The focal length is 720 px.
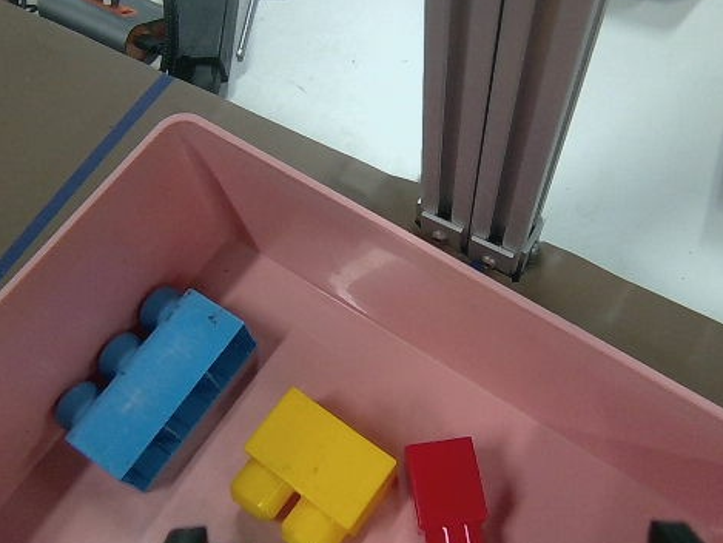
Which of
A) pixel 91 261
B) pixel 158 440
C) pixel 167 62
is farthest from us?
pixel 167 62

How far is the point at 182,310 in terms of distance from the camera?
0.367 metres

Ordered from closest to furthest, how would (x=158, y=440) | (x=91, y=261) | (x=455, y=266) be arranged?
(x=455, y=266), (x=91, y=261), (x=158, y=440)

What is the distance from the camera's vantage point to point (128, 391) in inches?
13.78

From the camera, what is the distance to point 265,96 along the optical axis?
570 mm

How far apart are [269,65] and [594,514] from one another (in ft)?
1.366

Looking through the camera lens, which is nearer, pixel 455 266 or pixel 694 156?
pixel 455 266

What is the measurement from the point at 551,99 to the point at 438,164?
0.083m

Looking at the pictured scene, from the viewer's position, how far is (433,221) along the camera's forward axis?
1.287 ft

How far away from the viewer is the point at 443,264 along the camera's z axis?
0.963 ft

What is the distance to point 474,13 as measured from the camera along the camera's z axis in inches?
10.30

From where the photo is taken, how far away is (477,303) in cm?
30.2

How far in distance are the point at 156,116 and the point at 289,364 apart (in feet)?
0.651

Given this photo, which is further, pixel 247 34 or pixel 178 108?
pixel 247 34

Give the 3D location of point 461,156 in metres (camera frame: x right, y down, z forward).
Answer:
(0.046, -0.053, 0.332)

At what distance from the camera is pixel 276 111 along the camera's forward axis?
0.562 m

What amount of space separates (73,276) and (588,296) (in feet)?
0.869

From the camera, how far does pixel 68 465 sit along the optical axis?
0.370 metres

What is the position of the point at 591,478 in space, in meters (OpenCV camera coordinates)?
(0.113, 0.102, 0.350)

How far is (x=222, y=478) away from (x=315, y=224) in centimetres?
13.9

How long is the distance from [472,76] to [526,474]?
194 millimetres

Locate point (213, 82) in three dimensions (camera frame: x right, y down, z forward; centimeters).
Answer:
(-11.5, -14.6, 56.0)

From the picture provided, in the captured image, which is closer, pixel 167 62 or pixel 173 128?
pixel 173 128
